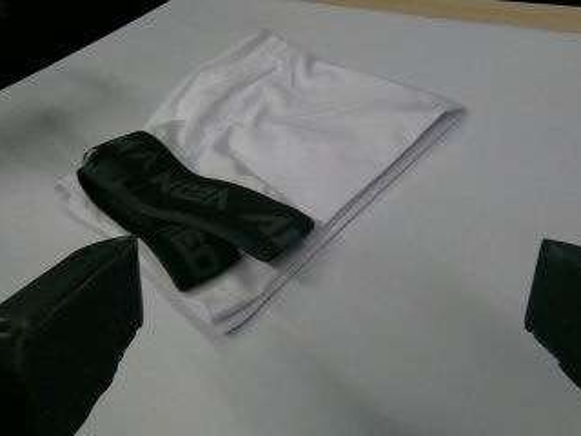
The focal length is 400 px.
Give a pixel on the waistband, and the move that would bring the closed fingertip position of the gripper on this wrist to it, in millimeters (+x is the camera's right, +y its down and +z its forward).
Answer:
(191, 213), offset (-65, -9, 108)

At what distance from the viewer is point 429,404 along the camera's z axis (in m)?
0.152

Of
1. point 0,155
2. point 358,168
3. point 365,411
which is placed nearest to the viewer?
point 365,411

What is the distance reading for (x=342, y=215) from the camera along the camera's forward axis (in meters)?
0.226

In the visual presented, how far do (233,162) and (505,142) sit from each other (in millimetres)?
174

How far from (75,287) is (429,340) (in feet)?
0.477

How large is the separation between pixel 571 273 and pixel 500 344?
0.100 metres

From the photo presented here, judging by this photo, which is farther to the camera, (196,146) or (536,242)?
(196,146)

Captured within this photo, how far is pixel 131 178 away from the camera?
247 mm

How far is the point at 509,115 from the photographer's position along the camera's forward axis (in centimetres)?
25.3

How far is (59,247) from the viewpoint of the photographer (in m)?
0.261

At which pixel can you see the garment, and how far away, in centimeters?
[309, 128], 28.8 centimeters

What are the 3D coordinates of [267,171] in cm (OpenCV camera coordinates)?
(-1.5, -3.1, 26.5)

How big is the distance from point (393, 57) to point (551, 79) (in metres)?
0.122

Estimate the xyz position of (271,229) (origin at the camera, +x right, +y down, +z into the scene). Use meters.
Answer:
(-0.010, 0.006, 0.202)

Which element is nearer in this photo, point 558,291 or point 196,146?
point 558,291

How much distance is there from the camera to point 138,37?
0.519m

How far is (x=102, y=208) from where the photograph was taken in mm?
250

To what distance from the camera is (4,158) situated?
369 millimetres
